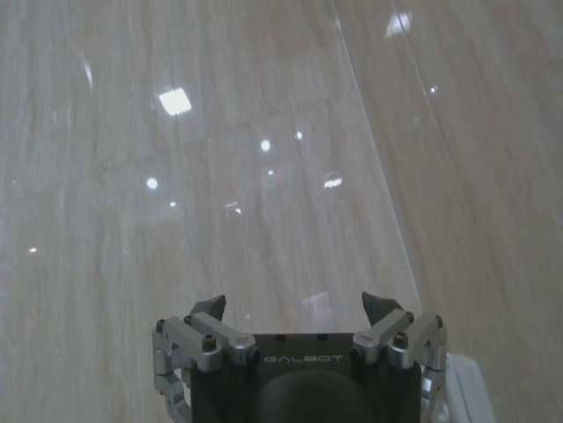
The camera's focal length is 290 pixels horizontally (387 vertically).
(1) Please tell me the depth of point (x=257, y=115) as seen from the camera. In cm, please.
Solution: Roughly 75.8 cm.
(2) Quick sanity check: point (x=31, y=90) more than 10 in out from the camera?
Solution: Yep.
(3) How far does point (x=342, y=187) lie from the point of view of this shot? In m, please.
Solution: About 0.694 m from the camera.
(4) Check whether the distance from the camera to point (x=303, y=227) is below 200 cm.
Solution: Yep.
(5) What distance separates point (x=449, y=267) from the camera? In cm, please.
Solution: Roughly 49.7 cm from the viewpoint.
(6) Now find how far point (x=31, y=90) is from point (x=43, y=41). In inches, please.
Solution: Estimated: 5.1 in.
